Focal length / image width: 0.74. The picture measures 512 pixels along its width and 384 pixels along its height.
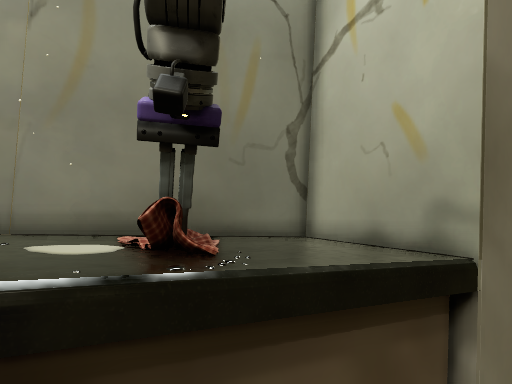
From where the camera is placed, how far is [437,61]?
22.08 inches

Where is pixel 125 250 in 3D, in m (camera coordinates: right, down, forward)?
(-0.135, 0.061, 0.396)

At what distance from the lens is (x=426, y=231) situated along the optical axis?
21.90 inches

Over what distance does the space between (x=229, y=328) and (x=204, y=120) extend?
0.20 m

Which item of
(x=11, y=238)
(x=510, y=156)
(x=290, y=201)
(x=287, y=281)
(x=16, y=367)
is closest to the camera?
(x=16, y=367)

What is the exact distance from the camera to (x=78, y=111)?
544mm

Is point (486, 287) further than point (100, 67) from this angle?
No

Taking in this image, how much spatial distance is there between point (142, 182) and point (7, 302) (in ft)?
1.28

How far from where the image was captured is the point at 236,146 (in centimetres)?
68.8

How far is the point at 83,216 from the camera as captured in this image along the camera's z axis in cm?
54.5

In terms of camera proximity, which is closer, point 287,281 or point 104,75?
point 287,281

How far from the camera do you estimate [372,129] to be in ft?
2.14

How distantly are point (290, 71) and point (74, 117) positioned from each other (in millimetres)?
415

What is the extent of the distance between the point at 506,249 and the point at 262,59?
510mm

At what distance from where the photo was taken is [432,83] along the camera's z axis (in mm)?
565

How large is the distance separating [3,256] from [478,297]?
53.1cm

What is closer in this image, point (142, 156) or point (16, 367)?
point (16, 367)

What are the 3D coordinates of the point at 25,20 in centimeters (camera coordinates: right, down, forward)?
(-30.8, -22.9, 50.9)

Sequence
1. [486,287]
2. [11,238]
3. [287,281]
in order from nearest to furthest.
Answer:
[287,281], [11,238], [486,287]

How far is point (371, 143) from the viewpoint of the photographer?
652mm

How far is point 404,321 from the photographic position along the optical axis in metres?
0.46

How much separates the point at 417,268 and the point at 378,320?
7.4 cm

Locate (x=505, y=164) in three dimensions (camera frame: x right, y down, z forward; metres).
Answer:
(0.351, -0.039, 0.537)
